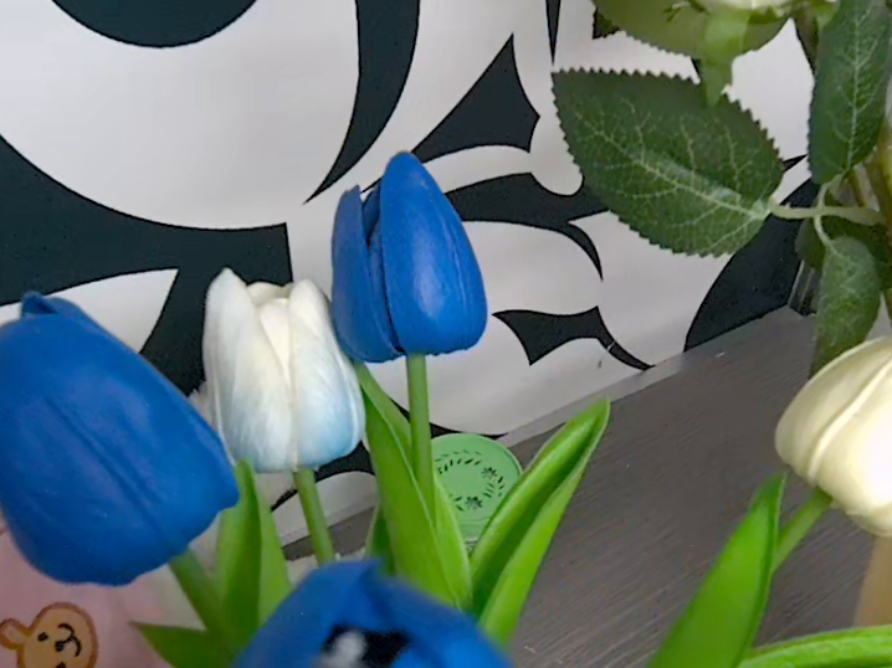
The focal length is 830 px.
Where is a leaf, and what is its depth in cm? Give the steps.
Location: (682, 167)
Edge pixels: (556, 102), (767, 211)
Span in pixels = √((767 − 556)² + (211 − 102)²) = 237 px
Real span ≈ 5.4 cm
Distance = focal length × real span ÷ span in pixels = 830 × 5.4 ÷ 237 = 18.9 cm
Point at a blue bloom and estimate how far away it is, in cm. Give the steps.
Location: (409, 301)
Edge pixels: (332, 267), (470, 246)
Span in pixels = √((470 − 332)² + (267 − 246)²) = 140 px
Real span ≈ 3.0 cm
Distance = focal length × real span ÷ span in pixels = 830 × 3.0 ÷ 140 = 17.8 cm
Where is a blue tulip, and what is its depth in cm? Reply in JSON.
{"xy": [102, 456], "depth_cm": 12.0}
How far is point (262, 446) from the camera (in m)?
0.182
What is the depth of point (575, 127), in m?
0.183
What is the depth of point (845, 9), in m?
0.174
